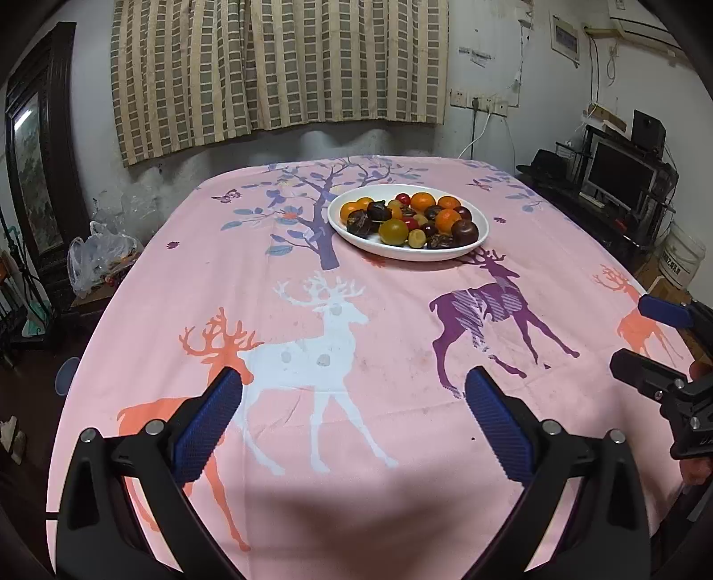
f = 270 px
The range from the camera to the table @ (401, 469) is 0.169 m.
The scene depth at the surface at (416, 202) is 0.444 m.
Checking the surface at (340, 184) against the surface at (527, 346), the one with less depth is the surface at (527, 346).
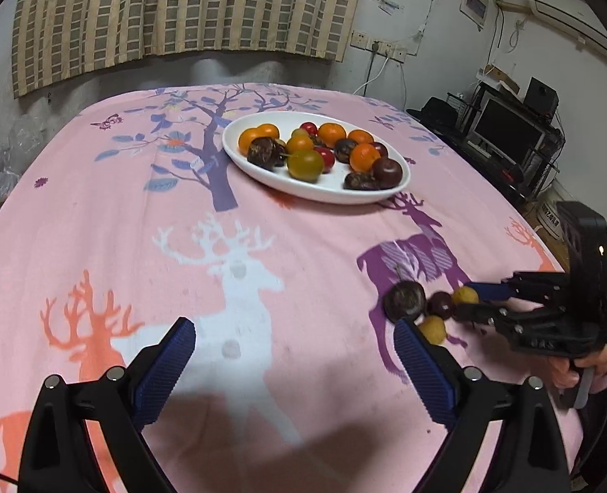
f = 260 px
The range from the camera to the wrinkled dark fruit @ (405, 302) is 0.184 m.
The scene depth at the white plate @ (322, 193) is 0.237 m.
Checking the TV stand @ (498, 163) against the yellow fruit @ (432, 328), the one with less depth is the yellow fruit.
